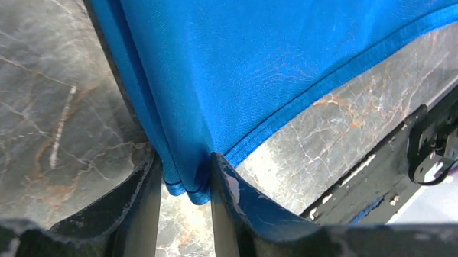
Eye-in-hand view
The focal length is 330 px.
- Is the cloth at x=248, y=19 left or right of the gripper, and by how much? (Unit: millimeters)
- Maybe 30 mm to the right.
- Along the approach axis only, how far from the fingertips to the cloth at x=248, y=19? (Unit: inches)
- About 2.0 in.
